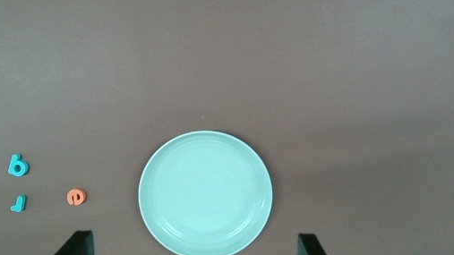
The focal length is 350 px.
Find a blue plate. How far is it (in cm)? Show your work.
Position in the image: (204, 193)
Edge pixels: (139, 195), (271, 195)
Span in pixels = 271 - 139 = 132 px
True span ≈ 19.7 cm
Depth = focal length × true span / span in pixels = 350 × 19.7 / 132 = 52.2 cm
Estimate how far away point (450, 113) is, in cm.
52.9
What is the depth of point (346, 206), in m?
0.541
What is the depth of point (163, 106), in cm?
52.3
